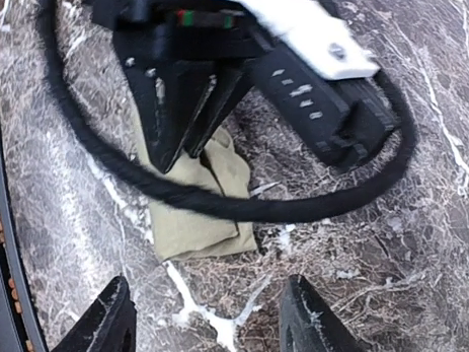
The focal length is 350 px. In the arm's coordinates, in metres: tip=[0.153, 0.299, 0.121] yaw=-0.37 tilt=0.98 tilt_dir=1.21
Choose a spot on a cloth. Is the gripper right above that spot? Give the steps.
Cloth: pixel (186, 234)
Spot straight below the gripper: (208, 313)
Offset right in the image ≈ -0.012 m
Offset up in the image ≈ 0.044 m
Image right, in the arm's axes = (cos(yaw), sin(yaw)) = (cos(-0.37), sin(-0.37)) = (0.932, -0.362)
Image up, in the arm's axes = (-sin(yaw), cos(yaw)) = (0.362, 0.932)
Move = offset right · image right + offset up · image up = -0.012 · (0.932, -0.362) + 0.044 · (0.362, 0.932) = (0.005, 0.045) m
Target = tip + move = (0.153, 0.299) + (0.005, 0.045) = (0.158, 0.344) m
Length of the move = √(0.005² + 0.045²) = 0.045 m
Lined up (within 0.02 m)? 0.045 ≥ 0.02, so no
